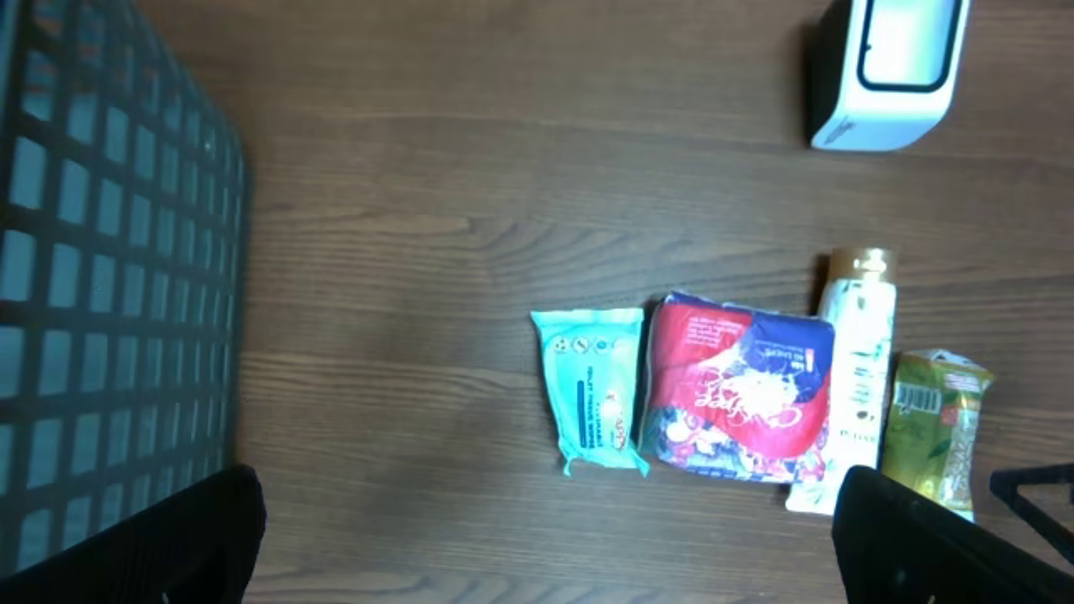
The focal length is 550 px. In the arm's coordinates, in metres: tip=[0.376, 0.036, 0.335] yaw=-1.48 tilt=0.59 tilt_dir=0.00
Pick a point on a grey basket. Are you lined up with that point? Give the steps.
Grey basket: pixel (125, 177)
Where the gripper would land: (509, 401)
Offset right in the picture ≈ -0.190 m
Offset up in the picture ≈ 0.115 m
Picture right, in the arm's axes = (cos(yaw), sin(yaw)) = (cos(-1.48), sin(-1.48)) = (0.091, -0.996)
Picture up, in the arm's axes = (-sin(yaw), cos(yaw)) = (0.996, 0.091)
Move = offset right × picture right + offset up × picture up = -0.190 × (0.091, -0.996) + 0.115 × (0.996, 0.091) = (0.097, 0.200) m
Target = tip + move = (0.376, 0.036) + (0.097, 0.200) = (0.473, 0.236) m
Distance to move = √(0.097² + 0.200²) = 0.222 m
Lined up (within 0.02 m)? 0.222 ≥ 0.02, so no
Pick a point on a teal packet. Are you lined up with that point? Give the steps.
Teal packet: pixel (591, 338)
Where the gripper would land: (509, 401)
Offset right in the picture ≈ 0.062 m
Offset up in the picture ≈ 0.050 m
Picture right, in the arm's axes = (cos(yaw), sin(yaw)) = (cos(-1.48), sin(-1.48)) = (0.091, -0.996)
Picture up, in the arm's axes = (-sin(yaw), cos(yaw)) = (0.996, 0.091)
Move = offset right × picture right + offset up × picture up = 0.062 × (0.091, -0.996) + 0.050 × (0.996, 0.091) = (0.055, -0.057) m
Target = tip + move = (0.376, 0.036) + (0.055, -0.057) = (0.431, -0.021) m
Distance to move = √(0.055² + (-0.057)²) = 0.079 m
Lined up (within 0.02 m)? 0.079 ≥ 0.02, so no
